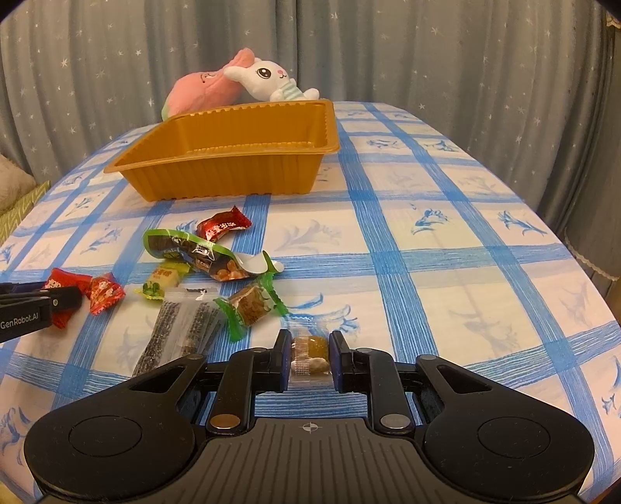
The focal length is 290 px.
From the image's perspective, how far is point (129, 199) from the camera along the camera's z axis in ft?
1.09

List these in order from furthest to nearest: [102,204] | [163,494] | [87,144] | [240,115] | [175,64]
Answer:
[87,144]
[175,64]
[240,115]
[102,204]
[163,494]

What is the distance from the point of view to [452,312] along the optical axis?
0.19m

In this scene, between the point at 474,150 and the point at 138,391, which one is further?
the point at 474,150

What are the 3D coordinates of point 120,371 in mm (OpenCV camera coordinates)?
(-126, 69, 154)

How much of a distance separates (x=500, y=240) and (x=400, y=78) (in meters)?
0.72

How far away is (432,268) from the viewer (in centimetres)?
21.9

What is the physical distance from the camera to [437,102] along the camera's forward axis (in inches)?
28.67

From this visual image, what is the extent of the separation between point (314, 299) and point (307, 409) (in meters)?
0.08

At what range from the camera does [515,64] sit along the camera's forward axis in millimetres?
615

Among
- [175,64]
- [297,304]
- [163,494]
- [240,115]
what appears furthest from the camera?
[175,64]

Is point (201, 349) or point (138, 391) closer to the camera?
point (138, 391)

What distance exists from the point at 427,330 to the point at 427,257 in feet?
0.25

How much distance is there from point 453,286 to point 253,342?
15.1 centimetres

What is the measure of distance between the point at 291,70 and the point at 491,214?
0.68m

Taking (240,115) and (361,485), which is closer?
(361,485)

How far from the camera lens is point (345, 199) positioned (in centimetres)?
30.3

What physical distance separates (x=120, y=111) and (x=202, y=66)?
0.31 m

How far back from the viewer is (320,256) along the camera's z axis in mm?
235

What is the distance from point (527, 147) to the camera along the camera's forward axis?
785mm

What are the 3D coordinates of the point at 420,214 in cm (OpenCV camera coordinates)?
(11.2, -5.4, 27.7)

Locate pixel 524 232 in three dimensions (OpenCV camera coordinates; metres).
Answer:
(0.233, -0.039, 0.252)

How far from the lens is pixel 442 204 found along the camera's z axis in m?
0.29
